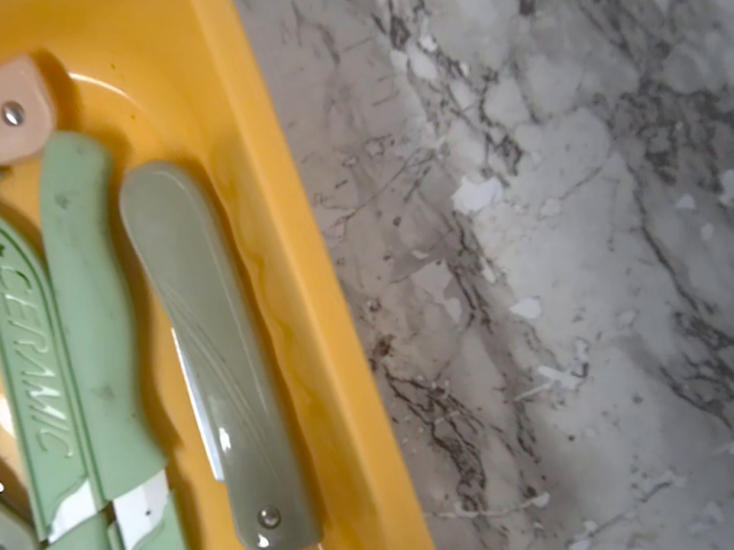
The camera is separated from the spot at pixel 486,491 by 6 inches.
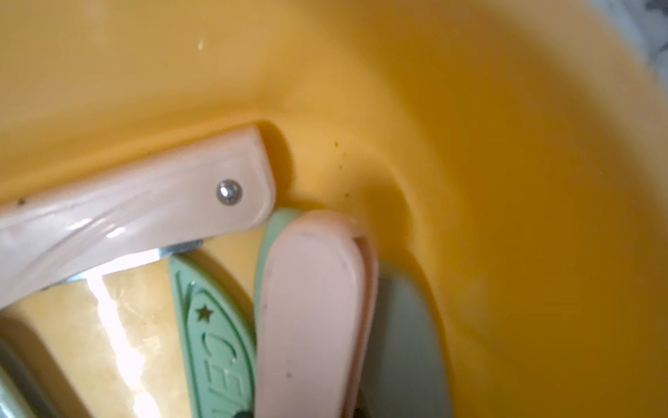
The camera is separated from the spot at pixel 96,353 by 4 inches.
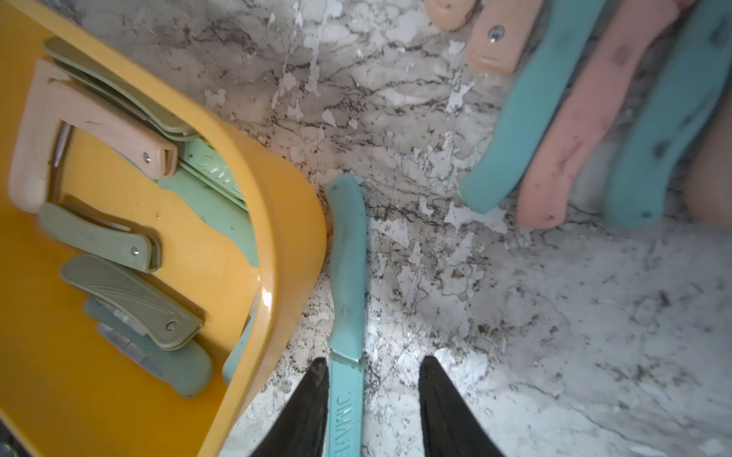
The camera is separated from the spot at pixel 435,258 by 5 inches.
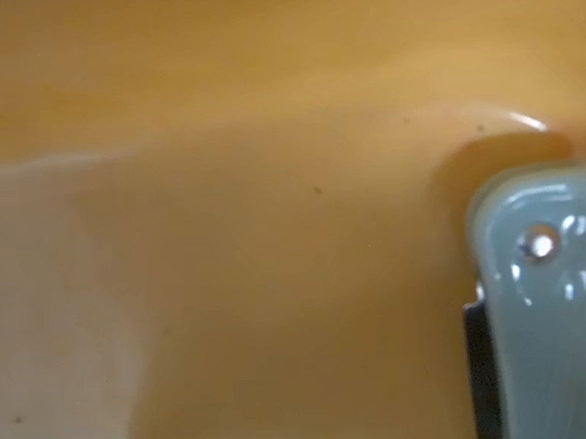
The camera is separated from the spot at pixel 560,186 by 3 inches.
